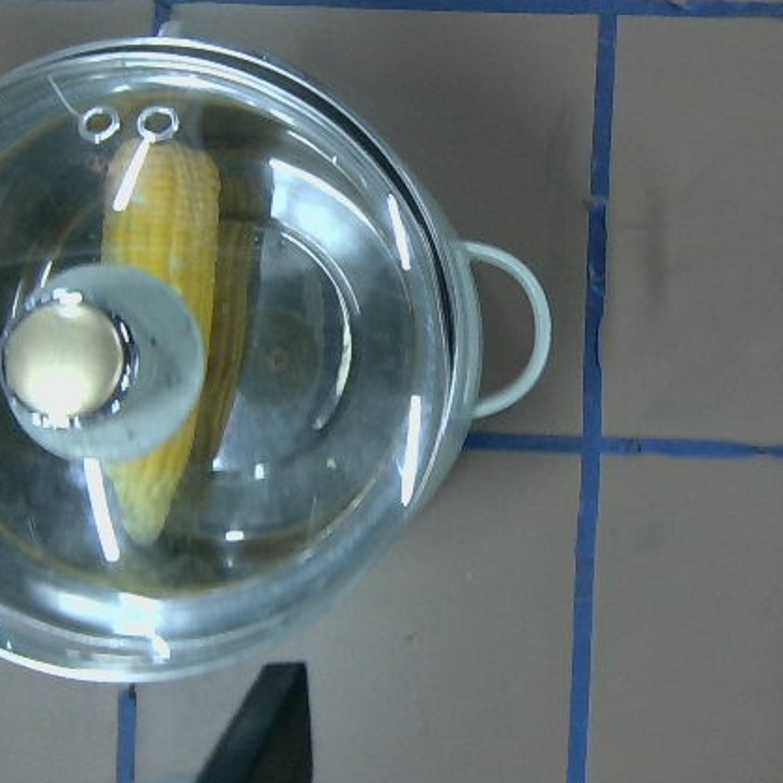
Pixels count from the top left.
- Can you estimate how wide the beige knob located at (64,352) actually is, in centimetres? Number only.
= 3.9
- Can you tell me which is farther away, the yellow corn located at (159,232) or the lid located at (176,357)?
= yellow corn
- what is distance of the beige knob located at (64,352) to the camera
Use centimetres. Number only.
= 27.4
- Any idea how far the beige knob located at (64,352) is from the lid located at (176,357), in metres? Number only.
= 0.036
